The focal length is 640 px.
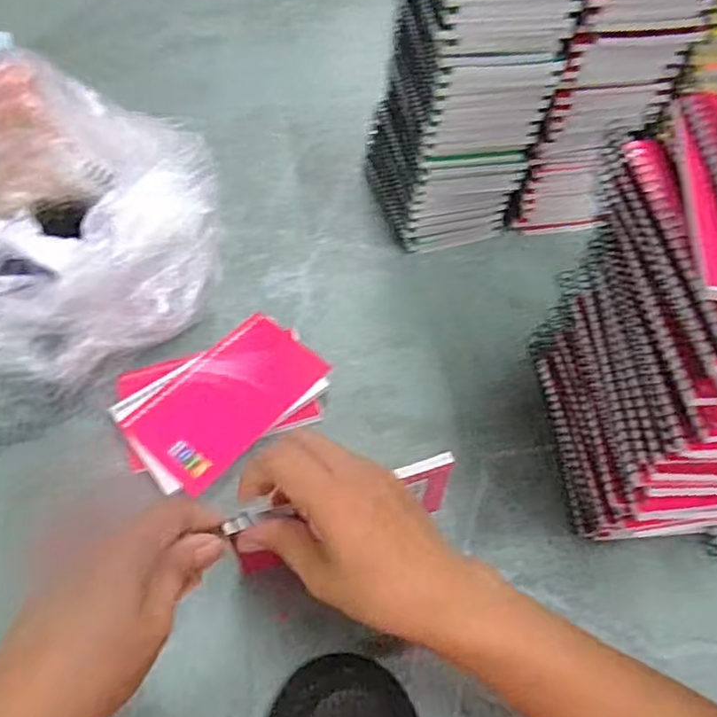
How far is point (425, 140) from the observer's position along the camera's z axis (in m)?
0.48

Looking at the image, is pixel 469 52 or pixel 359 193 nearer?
pixel 469 52

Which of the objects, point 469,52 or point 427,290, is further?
point 427,290

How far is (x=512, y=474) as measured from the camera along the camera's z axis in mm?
456

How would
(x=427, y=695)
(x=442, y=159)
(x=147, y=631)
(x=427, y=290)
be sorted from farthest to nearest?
(x=427, y=290), (x=442, y=159), (x=427, y=695), (x=147, y=631)

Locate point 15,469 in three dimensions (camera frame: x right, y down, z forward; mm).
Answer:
(-227, 72, 463)

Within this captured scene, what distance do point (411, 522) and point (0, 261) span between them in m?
0.36

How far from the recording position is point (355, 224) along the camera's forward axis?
587mm

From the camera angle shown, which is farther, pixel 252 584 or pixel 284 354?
pixel 284 354

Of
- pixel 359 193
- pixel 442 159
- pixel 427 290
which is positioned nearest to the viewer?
pixel 442 159

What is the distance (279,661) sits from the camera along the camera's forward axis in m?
0.40

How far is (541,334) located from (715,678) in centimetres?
23.7

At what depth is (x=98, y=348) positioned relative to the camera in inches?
18.25

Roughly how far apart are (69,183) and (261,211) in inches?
6.18

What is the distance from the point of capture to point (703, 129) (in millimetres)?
280

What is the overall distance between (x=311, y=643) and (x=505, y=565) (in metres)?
0.13

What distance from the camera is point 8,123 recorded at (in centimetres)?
52.9

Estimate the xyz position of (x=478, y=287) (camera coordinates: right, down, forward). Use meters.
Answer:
(0.107, -0.064, 0.561)

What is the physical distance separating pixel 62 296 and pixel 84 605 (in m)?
0.22

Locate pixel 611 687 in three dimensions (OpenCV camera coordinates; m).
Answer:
(0.116, 0.148, 0.298)

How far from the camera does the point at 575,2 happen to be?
38.2cm

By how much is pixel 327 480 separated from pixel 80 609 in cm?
11.2

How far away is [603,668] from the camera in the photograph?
0.999 ft
